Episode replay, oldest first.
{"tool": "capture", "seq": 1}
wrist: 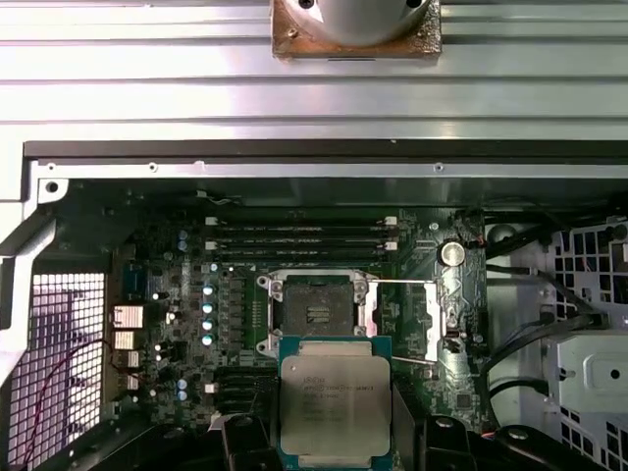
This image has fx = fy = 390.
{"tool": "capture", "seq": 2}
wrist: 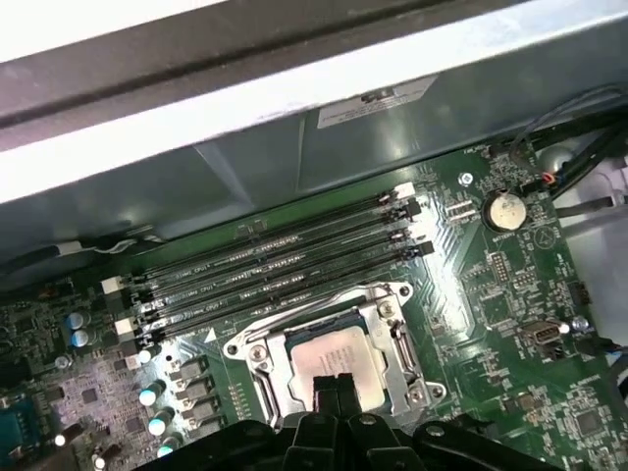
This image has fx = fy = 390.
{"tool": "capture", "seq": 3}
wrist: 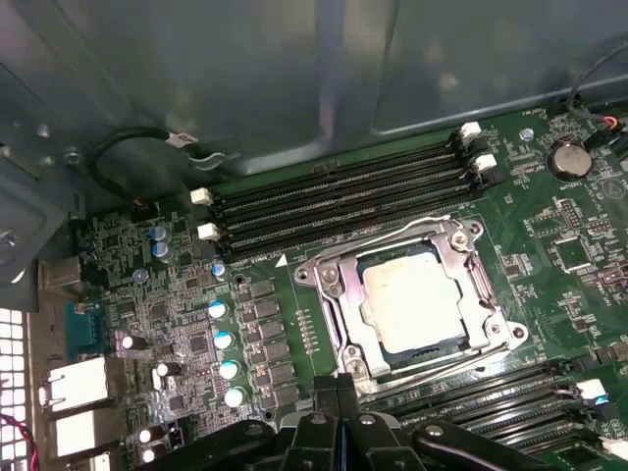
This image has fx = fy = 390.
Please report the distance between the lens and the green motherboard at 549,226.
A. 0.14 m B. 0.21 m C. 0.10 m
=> B
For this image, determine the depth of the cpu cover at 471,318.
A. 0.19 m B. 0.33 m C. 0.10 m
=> A
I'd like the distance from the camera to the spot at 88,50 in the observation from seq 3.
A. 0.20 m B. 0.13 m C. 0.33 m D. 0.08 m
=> B
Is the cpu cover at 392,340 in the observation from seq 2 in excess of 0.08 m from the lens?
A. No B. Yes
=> B
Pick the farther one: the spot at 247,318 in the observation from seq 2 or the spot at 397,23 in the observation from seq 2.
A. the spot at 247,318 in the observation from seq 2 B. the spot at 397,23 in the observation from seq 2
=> A
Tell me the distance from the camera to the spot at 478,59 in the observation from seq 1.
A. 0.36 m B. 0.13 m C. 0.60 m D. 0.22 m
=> A
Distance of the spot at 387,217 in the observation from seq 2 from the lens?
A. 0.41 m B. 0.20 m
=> B
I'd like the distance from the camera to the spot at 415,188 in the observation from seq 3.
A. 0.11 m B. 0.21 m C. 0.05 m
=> B
